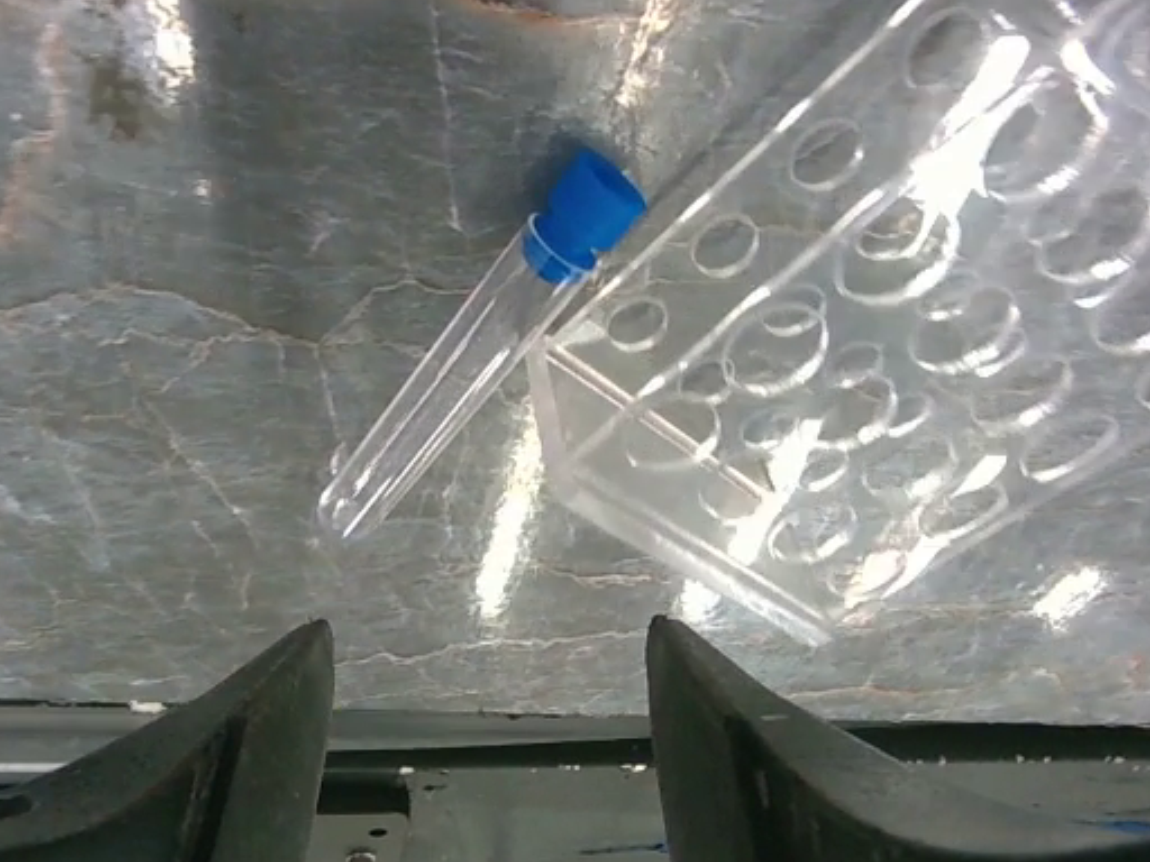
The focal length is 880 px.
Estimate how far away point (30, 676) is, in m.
0.22
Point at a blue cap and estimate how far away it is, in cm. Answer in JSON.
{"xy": [591, 207], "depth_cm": 12.6}
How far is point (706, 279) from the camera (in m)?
0.15
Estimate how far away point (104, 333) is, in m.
0.14
